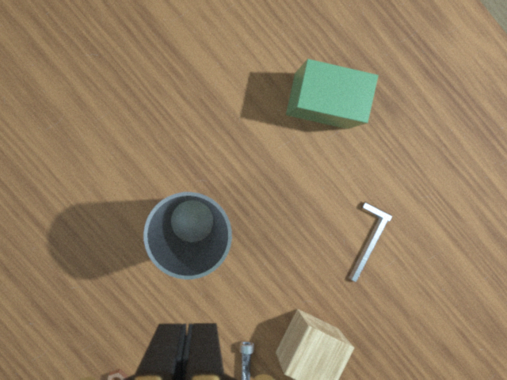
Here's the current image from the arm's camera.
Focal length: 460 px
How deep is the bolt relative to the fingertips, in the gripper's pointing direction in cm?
31.5 cm

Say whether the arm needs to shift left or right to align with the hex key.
right

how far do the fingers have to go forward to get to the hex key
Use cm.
32.7 cm

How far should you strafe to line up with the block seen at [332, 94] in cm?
right: 12.0 cm

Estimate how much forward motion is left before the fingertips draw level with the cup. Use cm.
32.7 cm

